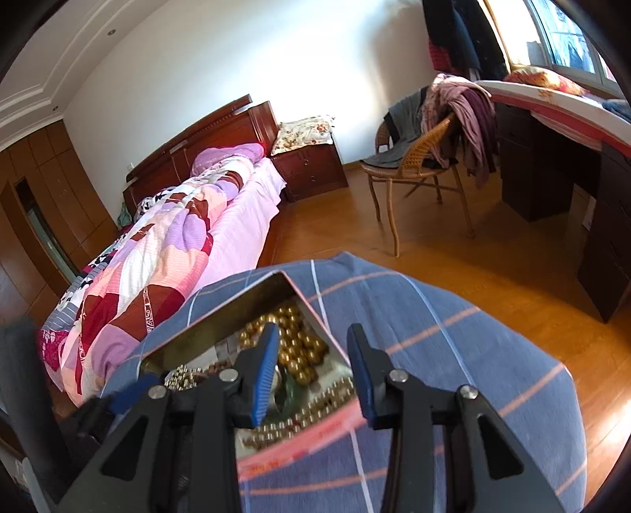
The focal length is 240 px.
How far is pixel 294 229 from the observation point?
1750 mm

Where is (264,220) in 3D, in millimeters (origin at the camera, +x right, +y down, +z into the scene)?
(-272, -304, 1463)

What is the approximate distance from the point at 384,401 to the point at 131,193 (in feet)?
10.620

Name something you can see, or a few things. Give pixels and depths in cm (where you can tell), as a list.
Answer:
- dark desk [552,165]
- gold beads [299,351]: 19.8 cm
- nightstand [311,165]: 189.1 cm
- cloth-covered round table [434,339]: 17.0 cm
- pink patchwork quilt [177,236]: 78.0 cm

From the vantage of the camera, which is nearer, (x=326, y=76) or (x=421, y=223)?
(x=421, y=223)

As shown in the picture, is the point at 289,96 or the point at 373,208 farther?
the point at 289,96

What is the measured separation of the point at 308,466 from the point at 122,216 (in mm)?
3412

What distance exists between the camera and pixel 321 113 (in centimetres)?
190.1

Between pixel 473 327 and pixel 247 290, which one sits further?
pixel 247 290

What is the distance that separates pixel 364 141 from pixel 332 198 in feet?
2.439

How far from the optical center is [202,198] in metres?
1.041

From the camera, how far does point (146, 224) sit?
1.151 metres

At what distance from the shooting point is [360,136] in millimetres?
2028

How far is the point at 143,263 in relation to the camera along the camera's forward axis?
73.5 centimetres

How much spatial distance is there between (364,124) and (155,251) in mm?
2078

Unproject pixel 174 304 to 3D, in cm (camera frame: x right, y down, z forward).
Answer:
(-39.0, 10.0, 62.7)

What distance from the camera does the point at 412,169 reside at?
2.821 feet

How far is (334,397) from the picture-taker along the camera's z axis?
0.538ft
